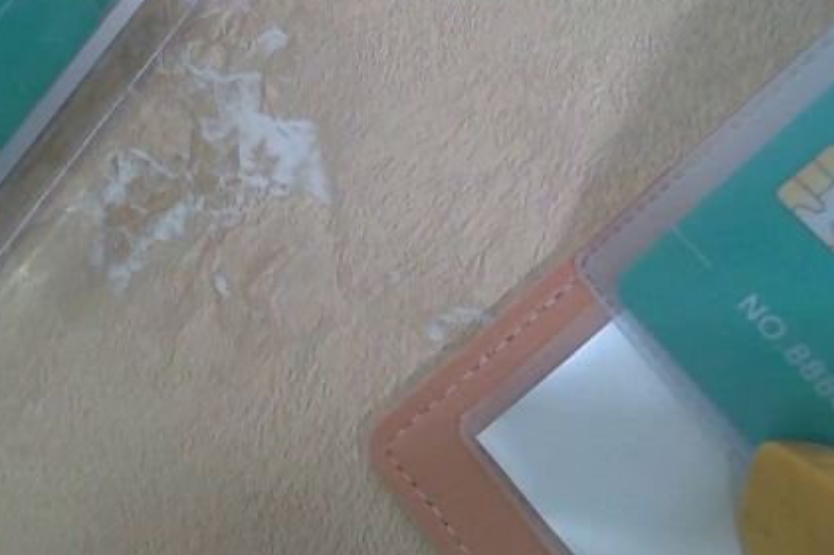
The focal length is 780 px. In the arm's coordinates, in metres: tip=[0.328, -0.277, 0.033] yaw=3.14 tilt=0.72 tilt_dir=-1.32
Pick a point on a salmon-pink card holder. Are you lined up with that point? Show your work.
Salmon-pink card holder: pixel (496, 512)
Spot straight below the gripper: (374, 472)
Error right in the picture ≈ 0.017 m
Error up in the picture ≈ -0.005 m
Picture right, in the arm's axes = (cos(yaw), sin(yaw)) = (cos(3.14), sin(3.14)) = (-1.000, 0.002)
Picture up, in the arm's axes = (-sin(yaw), cos(yaw)) = (-0.002, -1.000)
Move = error right · picture right + error up · picture up = 0.017 · (-1.000, 0.002) + (-0.005) · (-0.002, -1.000) = (-0.017, 0.005) m
New position = tip + move = (0.328, -0.277) + (-0.017, 0.005) = (0.311, -0.272) m
Distance to move = √((-0.017)² + 0.005²) = 0.018 m
Lined up (within 0.02 m)? 0.018 < 0.02, so yes
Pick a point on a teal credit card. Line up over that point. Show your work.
Teal credit card: pixel (829, 270)
Spot straight below the gripper: (374, 472)
Error right in the picture ≈ 0.055 m
Error up in the picture ≈ 0.025 m
Picture right, in the arm's axes = (cos(yaw), sin(yaw)) = (cos(3.14), sin(3.14)) = (-1.000, 0.002)
Picture up, in the arm's axes = (-sin(yaw), cos(yaw)) = (-0.002, -1.000)
Move = error right · picture right + error up · picture up = 0.055 · (-1.000, 0.002) + 0.025 · (-0.002, -1.000) = (-0.055, -0.025) m
New position = tip + move = (0.328, -0.277) + (-0.055, -0.025) = (0.273, -0.302) m
Distance to move = √((-0.055)² + (-0.025)²) = 0.060 m
Lined up already (within 0.02 m)? 0.060 ≥ 0.02, so no
